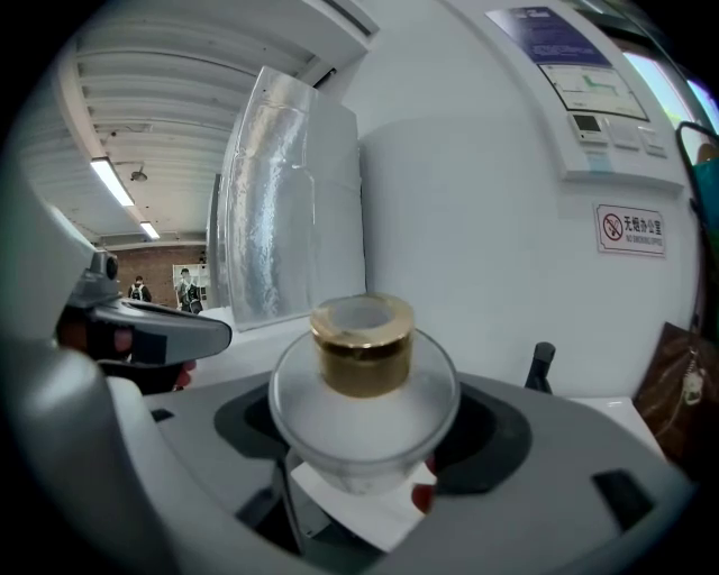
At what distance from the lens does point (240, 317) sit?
256 mm

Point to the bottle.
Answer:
(362, 371)

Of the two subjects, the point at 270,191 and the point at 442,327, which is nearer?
the point at 270,191

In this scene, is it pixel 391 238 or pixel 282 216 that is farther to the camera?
pixel 391 238

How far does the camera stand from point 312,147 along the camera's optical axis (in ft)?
1.135

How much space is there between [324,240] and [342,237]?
6.0 cm

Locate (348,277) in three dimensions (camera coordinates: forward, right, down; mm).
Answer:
(452, -40, -23)

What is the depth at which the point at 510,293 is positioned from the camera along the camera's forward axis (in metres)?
0.325

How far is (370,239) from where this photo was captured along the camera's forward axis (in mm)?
542

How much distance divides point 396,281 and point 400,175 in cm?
33.3

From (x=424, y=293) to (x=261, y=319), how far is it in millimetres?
399

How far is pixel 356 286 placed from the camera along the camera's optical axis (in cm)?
47.6

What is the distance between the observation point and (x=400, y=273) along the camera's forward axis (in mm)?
495

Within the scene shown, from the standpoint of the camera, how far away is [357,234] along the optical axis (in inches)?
18.69

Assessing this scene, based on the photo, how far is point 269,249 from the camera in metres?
0.292

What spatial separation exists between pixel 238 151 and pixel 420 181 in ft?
1.494

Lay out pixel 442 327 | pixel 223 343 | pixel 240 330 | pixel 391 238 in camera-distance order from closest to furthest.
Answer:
1. pixel 223 343
2. pixel 240 330
3. pixel 442 327
4. pixel 391 238

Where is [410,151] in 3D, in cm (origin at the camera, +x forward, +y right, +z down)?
(44.0, 14.7, -42.5)
